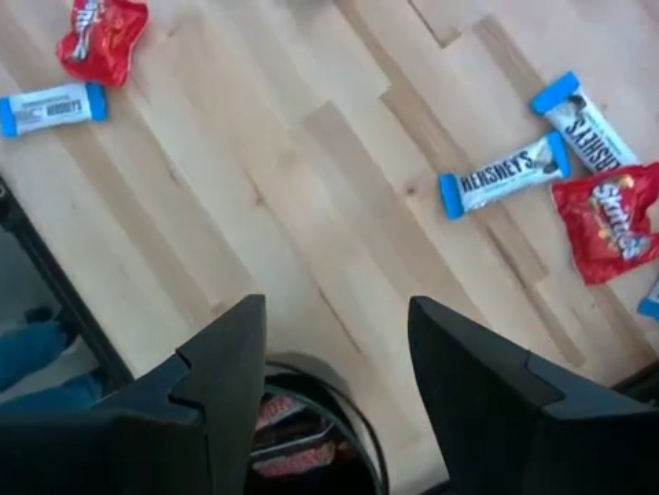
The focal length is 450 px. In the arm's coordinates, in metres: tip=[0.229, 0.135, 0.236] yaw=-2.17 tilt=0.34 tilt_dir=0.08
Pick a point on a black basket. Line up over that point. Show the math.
Black basket: at (309, 429)
Where the gripper would land: (389, 237)
Offset right in the image ≈ -0.053 m
Offset up in the image ≈ -0.140 m
Image right, in the arm's axes = (cos(yaw), sin(yaw)) = (cos(-2.17), sin(-2.17)) = (-0.564, -0.826)
Image up, in the arm's axes = (-sin(yaw), cos(yaw)) = (0.826, -0.564)
Move = offset right × image right + offset up × image up = -0.053 × (-0.564, -0.826) + (-0.140) × (0.826, -0.564) = (-0.086, 0.123) m
Target = tip + move = (0.229, 0.135) + (-0.086, 0.123) = (0.143, 0.258) m
Distance to move = √((-0.086)² + 0.123²) = 0.150 m
Lined up before moving (within 0.02 m)? 0.150 ≥ 0.02, so no
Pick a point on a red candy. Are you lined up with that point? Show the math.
Red candy: at (613, 215)
Where the gripper would land: (389, 237)
Offset right in the image ≈ 0.152 m
Offset up in the image ≈ 0.020 m
Image right, in the arm's axes = (cos(yaw), sin(yaw)) = (cos(-2.17), sin(-2.17)) = (-0.564, -0.826)
Image up, in the arm's axes = (-sin(yaw), cos(yaw)) = (0.826, -0.564)
Move = offset right × image right + offset up × image up = 0.152 × (-0.564, -0.826) + 0.020 × (0.826, -0.564) = (-0.069, -0.137) m
Target = tip + move = (0.229, 0.135) + (-0.069, -0.137) = (0.160, -0.002) m
Distance to move = √((-0.069)² + (-0.137)²) = 0.153 m
Lined up (within 0.02 m)? 0.153 ≥ 0.02, so no
